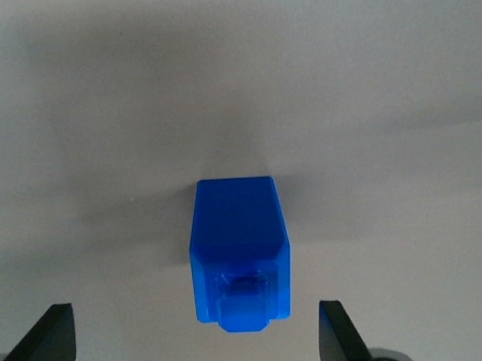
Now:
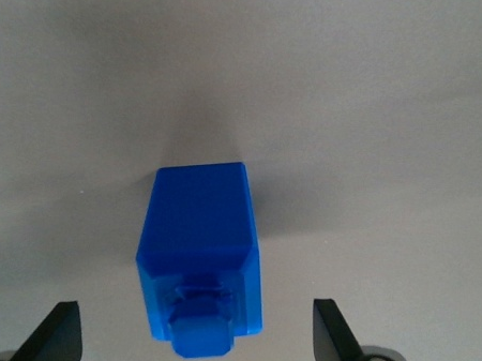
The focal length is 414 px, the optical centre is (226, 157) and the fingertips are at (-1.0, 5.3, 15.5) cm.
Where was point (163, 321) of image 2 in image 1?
[209, 304]
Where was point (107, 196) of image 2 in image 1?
[154, 204]
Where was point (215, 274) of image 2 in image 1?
[254, 263]
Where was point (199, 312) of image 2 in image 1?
[243, 292]
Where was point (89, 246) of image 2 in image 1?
[135, 248]
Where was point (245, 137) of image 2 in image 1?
[274, 155]
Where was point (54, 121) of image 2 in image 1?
[113, 137]
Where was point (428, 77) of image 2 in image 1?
[430, 107]
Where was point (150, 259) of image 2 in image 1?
[201, 249]
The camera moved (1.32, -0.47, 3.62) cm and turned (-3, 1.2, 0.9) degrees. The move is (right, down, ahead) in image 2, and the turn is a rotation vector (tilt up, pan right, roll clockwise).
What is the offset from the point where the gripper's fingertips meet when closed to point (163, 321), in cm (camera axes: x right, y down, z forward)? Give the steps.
Match in image 1: (209, 304)
Lens distortion: small
Corrected for the turn = (209, 304) rotated by (3, -1.2, -0.9) degrees = (203, 280)
Parallax in y = 280 - 321 = -41 px
Pixels from centre = 280 - 157 = 123 px
Depth = (focal length × move down - pixels from centre × move ahead) / parallax = (414 × (-0.47) - 123 × 3.62) / (-41) = (-194.58 - 445.26) / (-41) = -639.84 / (-41) = 15.6 cm
Right of the camera = (x - centre x) × depth / focal length = (163 - 226) × 15.6 / 414 = -2.4 cm
Down from the camera = (y - centre y) × depth / focal length = (321 - 157) × 15.6 / 414 = 6.2 cm
Offset = (right, down, depth) - fingertips = (-2.4, 6.2, 15.6) - (-1.0, 5.3, 15.5) = (-1.4, 0.9, 0.1) cm
If I closed now, would that point be between the fingertips? yes
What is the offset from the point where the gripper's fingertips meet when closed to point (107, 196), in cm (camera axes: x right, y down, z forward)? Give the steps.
Match in image 1: (154, 204)
Lens distortion: small
Corrected for the turn = (154, 204) rotated by (3, -1.2, -0.9) degrees = (146, 183)
Parallax in x = 146 - 107 = 39 px
Pixels from centre = 146 - 226 = -80 px
Depth = (focal length × move right - pixels from centre × move ahead) / parallax = (414 × 1.32 - (-80) × 3.62) / 39 = (546.48 - (-289.6)) / 39 = 836.08 / 39 = 21.4 cm
Right of the camera = (x - centre x) × depth / focal length = (107 - 226) × 21.4 / 414 = -6.2 cm
Down from the camera = (y - centre y) × depth / focal length = (196 - 157) × 21.4 / 414 = 2.0 cm
Offset = (right, down, depth) - fingertips = (-6.2, 2.0, 21.4) - (-1.0, 5.3, 15.5) = (-5.2, -3.3, 5.9) cm
If I closed now, would that point be between the fingertips? no
